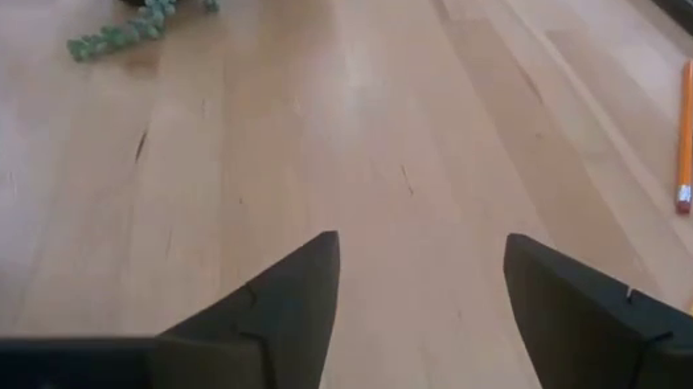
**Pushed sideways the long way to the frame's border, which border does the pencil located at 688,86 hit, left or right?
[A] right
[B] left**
B

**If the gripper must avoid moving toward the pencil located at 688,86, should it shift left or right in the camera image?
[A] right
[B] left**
B

